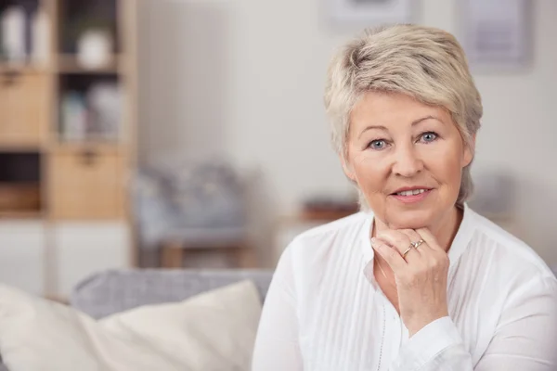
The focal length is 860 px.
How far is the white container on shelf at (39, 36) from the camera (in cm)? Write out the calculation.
Endpoints: (40, 7), (40, 64)
True span ~ 30.5 cm
Span in the image = 64 - 7 = 57 px
Distance from the camera = focal length * true span / span in the image = 860 * 30.5 / 57 = 460.2 cm
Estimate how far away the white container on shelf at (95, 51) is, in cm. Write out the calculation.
Endpoints: (94, 28), (94, 68)
True span ~ 21.4 cm
Span in the image = 68 - 28 = 40 px
Distance from the camera = focal length * true span / span in the image = 860 * 21.4 / 40 = 460.1 cm
